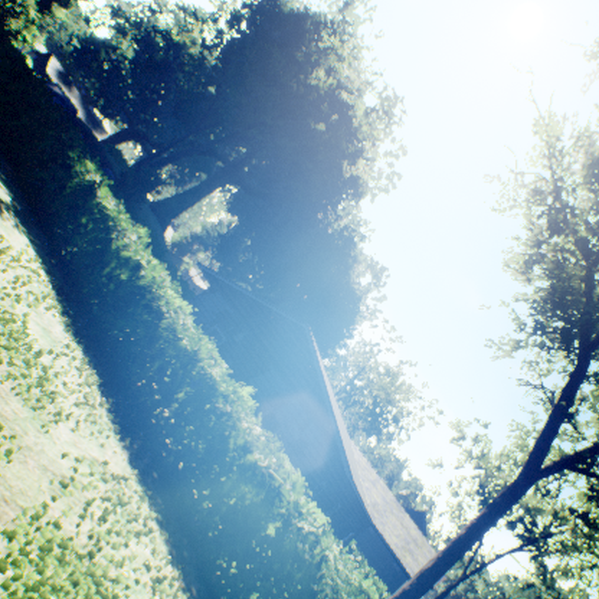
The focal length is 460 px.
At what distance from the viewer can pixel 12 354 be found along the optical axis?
7340 mm

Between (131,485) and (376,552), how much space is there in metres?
53.6

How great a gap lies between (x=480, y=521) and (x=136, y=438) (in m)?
11.2

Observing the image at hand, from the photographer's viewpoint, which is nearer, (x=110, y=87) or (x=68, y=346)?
(x=68, y=346)

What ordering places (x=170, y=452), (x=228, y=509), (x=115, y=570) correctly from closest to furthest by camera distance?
1. (x=115, y=570)
2. (x=228, y=509)
3. (x=170, y=452)

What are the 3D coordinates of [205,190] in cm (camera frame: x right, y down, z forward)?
(-1027, -1189, 5469)

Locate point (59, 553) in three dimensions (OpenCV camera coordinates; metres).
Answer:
(-2.60, 2.80, 5.06)

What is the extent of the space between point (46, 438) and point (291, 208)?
43.7 meters

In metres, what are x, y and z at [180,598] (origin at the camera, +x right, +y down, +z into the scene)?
(-1.86, 4.75, 7.07)

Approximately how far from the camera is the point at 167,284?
14.8m

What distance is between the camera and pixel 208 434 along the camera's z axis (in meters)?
10.2

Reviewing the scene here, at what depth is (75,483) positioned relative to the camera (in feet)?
20.8

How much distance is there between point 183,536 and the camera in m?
8.95

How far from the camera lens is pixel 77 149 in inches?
715

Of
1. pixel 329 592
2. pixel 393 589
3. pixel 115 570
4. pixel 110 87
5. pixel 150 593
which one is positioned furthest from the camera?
pixel 110 87

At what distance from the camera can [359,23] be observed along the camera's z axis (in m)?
46.0

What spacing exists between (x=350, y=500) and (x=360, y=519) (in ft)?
22.0

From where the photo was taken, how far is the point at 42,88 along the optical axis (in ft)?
66.8

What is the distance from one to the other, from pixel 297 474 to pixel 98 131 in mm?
86252

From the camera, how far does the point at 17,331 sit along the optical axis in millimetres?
8098

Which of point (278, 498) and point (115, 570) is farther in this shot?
point (278, 498)

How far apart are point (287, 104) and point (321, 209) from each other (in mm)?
13021

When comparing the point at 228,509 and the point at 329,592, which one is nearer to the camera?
the point at 329,592
